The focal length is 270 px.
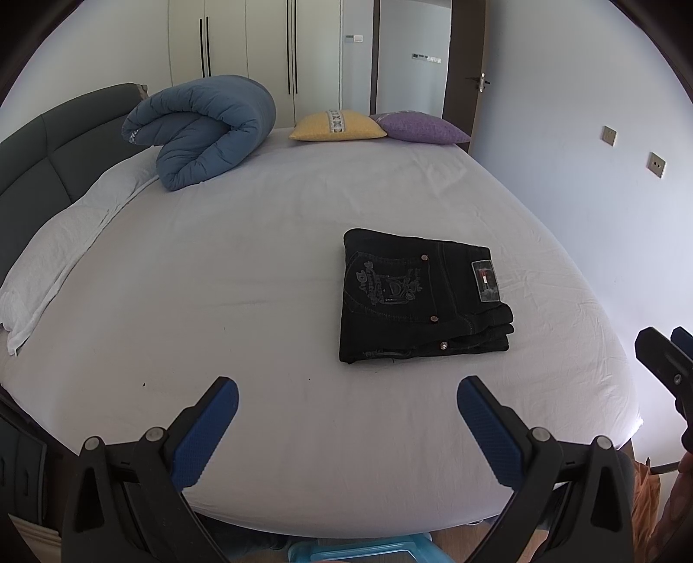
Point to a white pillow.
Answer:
[56,256]

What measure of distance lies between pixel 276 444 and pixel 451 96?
3.192 m

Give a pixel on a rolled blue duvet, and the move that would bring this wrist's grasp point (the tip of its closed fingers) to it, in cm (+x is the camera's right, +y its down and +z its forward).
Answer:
[203,129], offset (-54.5, -66.6, 62.1)

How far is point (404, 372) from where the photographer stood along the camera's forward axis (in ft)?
1.045

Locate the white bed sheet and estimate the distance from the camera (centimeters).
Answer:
[243, 269], 46.2 centimeters

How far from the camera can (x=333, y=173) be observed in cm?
76.3

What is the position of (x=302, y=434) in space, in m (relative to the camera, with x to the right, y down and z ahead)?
(-0.051, 0.155, 0.268)

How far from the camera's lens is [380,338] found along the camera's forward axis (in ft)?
1.053

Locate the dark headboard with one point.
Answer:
(39,164)

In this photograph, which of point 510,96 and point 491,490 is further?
point 510,96

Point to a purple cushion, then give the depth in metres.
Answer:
[420,128], 0.980 metres

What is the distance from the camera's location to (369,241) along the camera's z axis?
46.9cm

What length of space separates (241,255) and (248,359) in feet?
0.786

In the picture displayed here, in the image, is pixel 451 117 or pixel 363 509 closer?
pixel 363 509

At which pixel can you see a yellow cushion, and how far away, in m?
(338, 126), 1.022 m

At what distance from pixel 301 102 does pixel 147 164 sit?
6.044 feet

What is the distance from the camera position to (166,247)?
529 millimetres

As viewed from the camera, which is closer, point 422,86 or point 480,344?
point 480,344

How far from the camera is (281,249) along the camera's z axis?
1.636 feet

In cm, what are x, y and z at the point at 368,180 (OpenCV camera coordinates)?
(6.2, -33.7, 71.9)

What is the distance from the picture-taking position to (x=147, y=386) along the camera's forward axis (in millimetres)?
293

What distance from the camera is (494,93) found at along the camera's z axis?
1.495 m

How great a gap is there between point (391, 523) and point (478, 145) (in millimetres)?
2698
